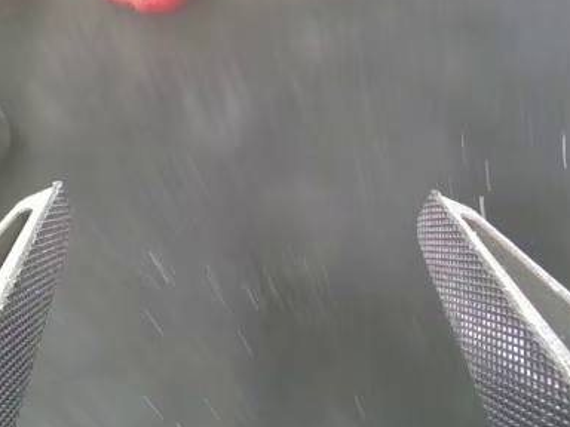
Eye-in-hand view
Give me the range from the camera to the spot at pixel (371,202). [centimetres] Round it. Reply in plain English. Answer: About 25 cm from the camera.
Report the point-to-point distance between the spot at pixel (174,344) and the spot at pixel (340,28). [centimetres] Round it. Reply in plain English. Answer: It comes to 21 cm.
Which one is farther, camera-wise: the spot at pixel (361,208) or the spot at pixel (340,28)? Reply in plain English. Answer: I'd go with the spot at pixel (340,28).
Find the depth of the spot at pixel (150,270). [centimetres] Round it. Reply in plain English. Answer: Somewhere near 22 cm.
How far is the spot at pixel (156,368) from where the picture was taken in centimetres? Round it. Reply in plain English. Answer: Looks like 20 cm.
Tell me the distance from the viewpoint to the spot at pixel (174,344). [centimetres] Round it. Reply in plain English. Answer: The depth is 21 cm.
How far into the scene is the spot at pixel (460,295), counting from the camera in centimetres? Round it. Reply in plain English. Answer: It's about 12 cm away.
